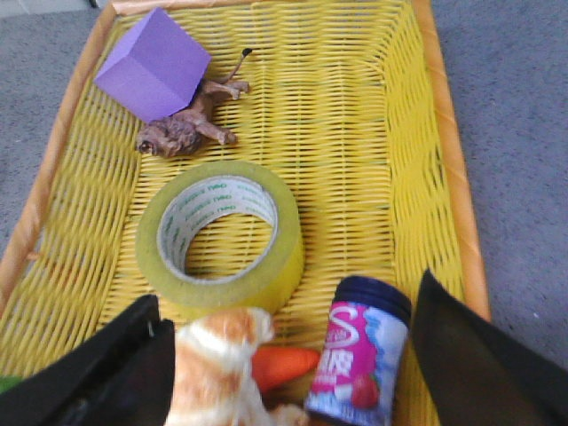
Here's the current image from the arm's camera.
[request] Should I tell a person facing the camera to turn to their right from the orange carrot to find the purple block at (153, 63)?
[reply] yes
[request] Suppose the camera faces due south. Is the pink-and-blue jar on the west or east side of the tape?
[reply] west
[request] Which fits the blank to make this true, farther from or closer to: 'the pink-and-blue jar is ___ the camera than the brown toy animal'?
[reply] closer to
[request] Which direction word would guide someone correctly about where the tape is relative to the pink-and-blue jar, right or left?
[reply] left
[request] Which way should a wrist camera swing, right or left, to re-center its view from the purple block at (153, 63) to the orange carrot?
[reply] right
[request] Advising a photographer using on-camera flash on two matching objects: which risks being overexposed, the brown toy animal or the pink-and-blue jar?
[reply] the pink-and-blue jar
